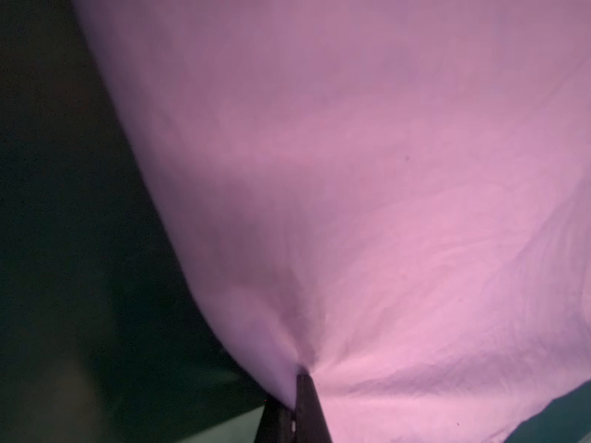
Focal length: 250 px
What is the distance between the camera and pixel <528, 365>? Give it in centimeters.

about 12.0 cm

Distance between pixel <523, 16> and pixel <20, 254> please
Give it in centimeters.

about 13.8 cm

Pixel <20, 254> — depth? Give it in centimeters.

about 5.6 cm

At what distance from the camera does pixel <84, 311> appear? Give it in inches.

about 2.5 in

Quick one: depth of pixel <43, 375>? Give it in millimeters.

about 63 mm

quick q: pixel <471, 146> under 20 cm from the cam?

yes

